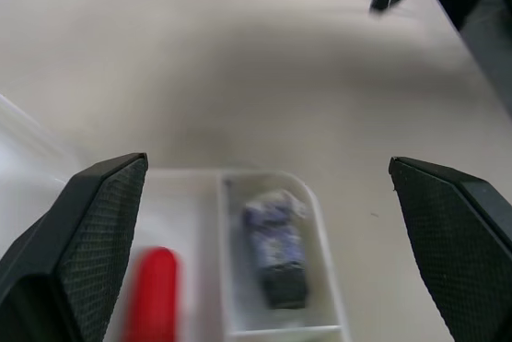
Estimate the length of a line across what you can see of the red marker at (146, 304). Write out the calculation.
True size ≈ 1.6 cm
Edge pixels: (131, 304), (176, 306)
Apparent size = √((176 − 131)² + (306 − 304)²) = 45 px
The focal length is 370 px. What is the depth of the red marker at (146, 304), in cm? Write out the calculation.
Depth = focal length × true size ÷ apparent size = 370 × 1.6 ÷ 45 = 13.2 cm
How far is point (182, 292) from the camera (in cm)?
14.3
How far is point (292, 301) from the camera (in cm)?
13.9
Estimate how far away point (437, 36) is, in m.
0.278
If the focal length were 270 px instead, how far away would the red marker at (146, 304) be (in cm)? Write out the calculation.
Depth = focal length × true size ÷ apparent size = 270 × 1.6 ÷ 45 = 9.6 cm
